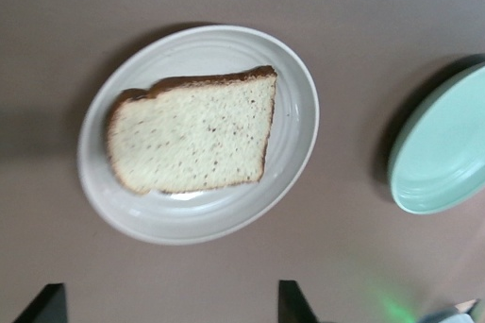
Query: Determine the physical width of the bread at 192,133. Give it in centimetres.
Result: 14.0 cm
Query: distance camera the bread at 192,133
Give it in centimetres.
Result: 29.5 cm
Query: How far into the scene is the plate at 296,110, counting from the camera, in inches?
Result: 12.5 in
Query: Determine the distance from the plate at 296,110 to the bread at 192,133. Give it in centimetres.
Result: 9.5 cm
